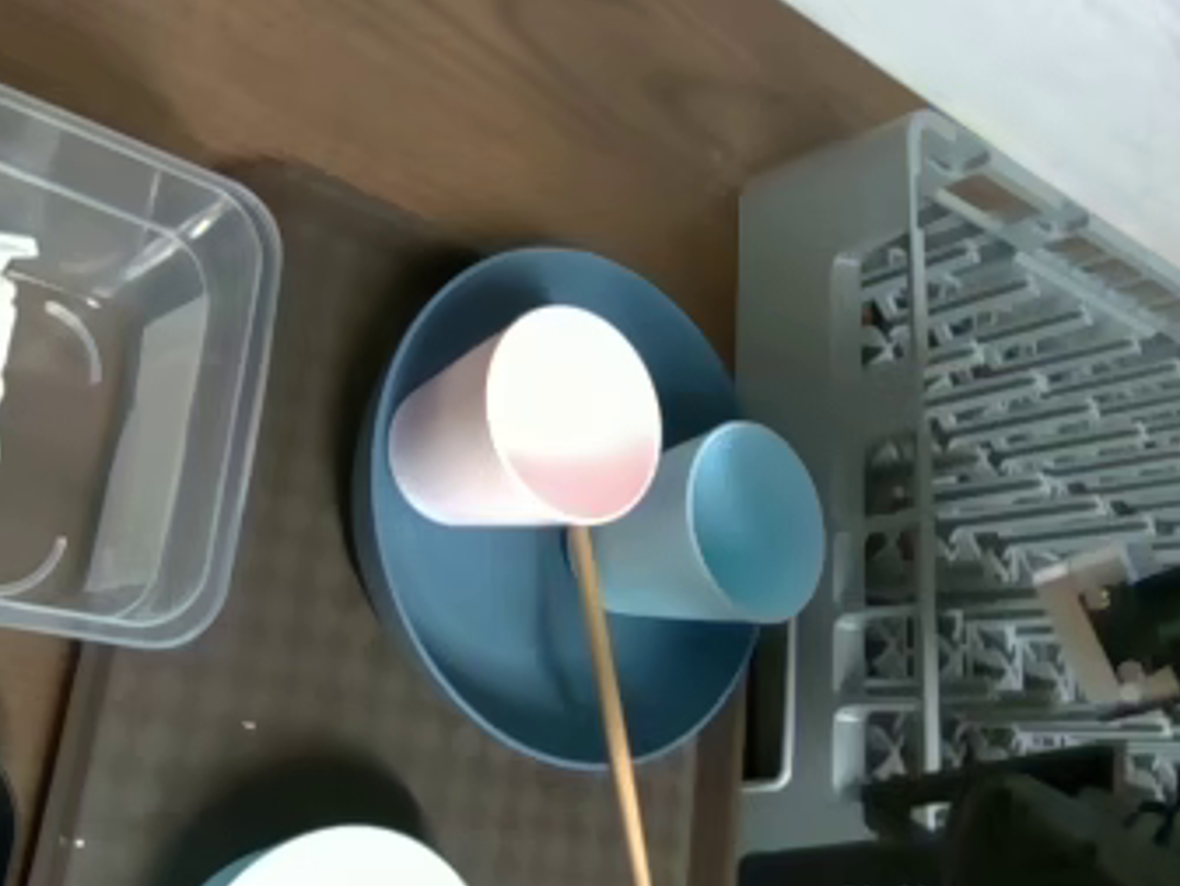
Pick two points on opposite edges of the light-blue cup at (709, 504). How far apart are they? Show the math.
Actual size ≈ 6.9 cm
Edges: (709, 432), (709, 618)
Size in pixels = 618 − 432 = 186 px
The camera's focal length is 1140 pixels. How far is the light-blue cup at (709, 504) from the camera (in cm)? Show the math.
Distance from the camera = focal length × actual size / size in pixels = 1140 × 6.9 / 186 = 42.3 cm
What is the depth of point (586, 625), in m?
0.44
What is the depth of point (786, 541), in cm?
44.8
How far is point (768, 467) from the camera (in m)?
0.45
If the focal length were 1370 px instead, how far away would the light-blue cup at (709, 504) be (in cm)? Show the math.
Distance from the camera = focal length × actual size / size in pixels = 1370 × 6.9 / 186 = 50.8 cm
